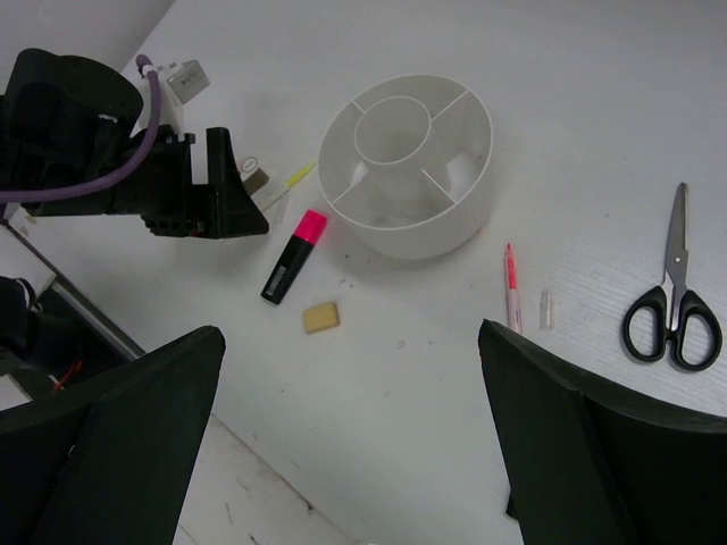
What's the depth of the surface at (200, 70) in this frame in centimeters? 39.6 centimetres
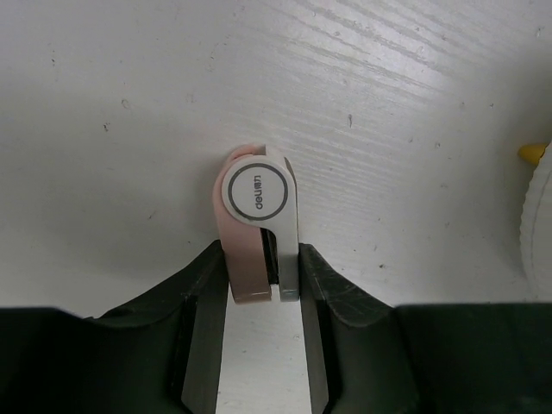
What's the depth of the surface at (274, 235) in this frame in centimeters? 12.7 centimetres
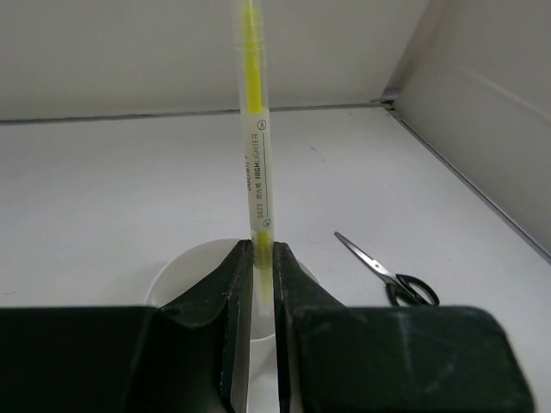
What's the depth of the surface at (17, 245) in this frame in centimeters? 34.7 centimetres
